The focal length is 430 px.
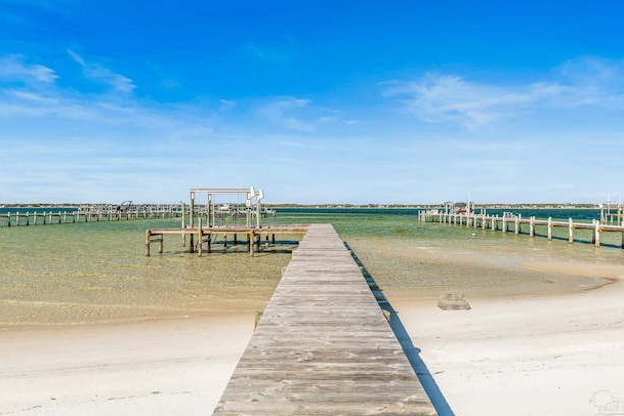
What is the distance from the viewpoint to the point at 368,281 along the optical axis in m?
12.2

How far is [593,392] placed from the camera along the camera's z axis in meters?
4.64

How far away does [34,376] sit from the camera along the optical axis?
5319 millimetres

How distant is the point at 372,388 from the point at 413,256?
1614 cm

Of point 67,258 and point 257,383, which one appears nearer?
point 257,383

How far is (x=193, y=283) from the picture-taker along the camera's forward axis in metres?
12.8

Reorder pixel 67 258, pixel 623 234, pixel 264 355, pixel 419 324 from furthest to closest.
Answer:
1. pixel 623 234
2. pixel 67 258
3. pixel 419 324
4. pixel 264 355

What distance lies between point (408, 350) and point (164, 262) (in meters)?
13.5

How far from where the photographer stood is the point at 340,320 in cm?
543

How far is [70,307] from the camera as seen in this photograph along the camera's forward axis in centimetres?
946

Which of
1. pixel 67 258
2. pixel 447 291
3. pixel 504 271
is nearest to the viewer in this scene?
pixel 447 291

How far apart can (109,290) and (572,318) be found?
35.7 ft

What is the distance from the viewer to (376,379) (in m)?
3.51

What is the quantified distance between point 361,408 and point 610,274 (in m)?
14.8

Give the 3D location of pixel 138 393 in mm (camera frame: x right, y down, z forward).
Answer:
(-1911, 2054, 4791)

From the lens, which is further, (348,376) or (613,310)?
(613,310)

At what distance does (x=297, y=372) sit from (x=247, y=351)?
0.72m

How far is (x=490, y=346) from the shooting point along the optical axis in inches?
247

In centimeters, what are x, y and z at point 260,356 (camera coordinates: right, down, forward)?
(-48, 140, 408)

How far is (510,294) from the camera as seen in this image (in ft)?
35.5

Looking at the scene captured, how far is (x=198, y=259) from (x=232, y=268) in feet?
11.4

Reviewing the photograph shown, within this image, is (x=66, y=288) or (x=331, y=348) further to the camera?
(x=66, y=288)

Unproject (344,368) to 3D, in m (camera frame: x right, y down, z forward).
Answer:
(0.29, 1.41, 3.78)
